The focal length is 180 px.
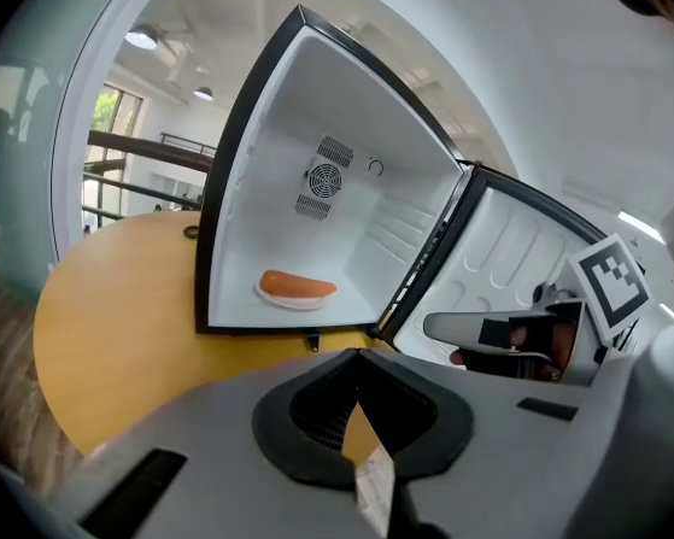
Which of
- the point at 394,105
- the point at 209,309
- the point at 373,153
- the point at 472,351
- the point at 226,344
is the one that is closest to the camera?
the point at 472,351

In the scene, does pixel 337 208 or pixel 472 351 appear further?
pixel 337 208

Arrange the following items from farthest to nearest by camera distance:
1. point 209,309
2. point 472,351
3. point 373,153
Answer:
1. point 373,153
2. point 209,309
3. point 472,351

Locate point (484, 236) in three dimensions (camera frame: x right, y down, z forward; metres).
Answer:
(0.284, -0.061, 0.284)

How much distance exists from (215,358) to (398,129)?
500 mm

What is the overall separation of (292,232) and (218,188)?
0.285 metres

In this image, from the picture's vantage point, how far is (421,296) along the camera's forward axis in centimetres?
35.7

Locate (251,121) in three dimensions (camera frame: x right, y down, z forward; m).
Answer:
(-0.093, -0.152, 0.148)

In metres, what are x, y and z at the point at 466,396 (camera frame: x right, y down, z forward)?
(0.047, 0.049, 0.051)

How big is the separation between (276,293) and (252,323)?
0.081m

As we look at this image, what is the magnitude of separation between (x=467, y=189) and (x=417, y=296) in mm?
245

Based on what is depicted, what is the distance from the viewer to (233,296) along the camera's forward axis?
32.0 centimetres

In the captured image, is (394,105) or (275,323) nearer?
(394,105)

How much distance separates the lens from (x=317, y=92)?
22.2cm

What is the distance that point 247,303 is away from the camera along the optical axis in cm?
32.6

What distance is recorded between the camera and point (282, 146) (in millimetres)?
336

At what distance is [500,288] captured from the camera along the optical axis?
0.873 feet

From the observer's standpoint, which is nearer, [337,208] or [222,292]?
[222,292]

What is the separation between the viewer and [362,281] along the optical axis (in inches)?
20.50

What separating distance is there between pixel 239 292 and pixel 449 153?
48.0 cm

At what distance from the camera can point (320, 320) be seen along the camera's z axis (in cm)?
37.7

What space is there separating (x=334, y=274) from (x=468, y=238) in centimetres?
38.1

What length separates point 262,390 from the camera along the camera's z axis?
0.223ft
